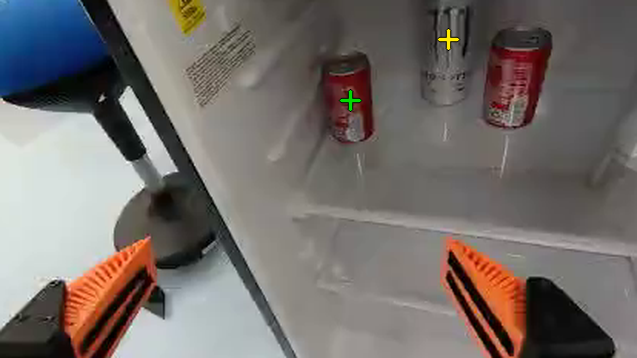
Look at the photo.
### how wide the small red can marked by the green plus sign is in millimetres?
56 millimeters

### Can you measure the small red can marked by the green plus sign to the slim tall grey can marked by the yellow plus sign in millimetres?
135 millimeters

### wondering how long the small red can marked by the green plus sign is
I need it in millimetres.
108 millimeters

